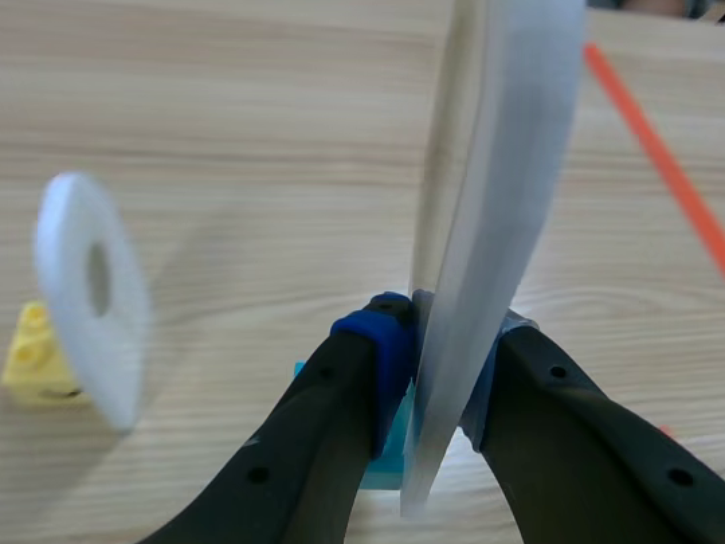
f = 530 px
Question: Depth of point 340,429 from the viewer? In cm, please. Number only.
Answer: 10.5

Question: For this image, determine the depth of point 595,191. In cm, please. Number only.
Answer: 30.6

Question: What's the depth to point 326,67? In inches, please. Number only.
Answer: 13.5

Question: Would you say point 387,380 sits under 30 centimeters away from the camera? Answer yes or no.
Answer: Yes.

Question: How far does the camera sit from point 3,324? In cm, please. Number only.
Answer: 20.6

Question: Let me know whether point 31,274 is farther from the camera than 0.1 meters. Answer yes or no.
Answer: Yes.

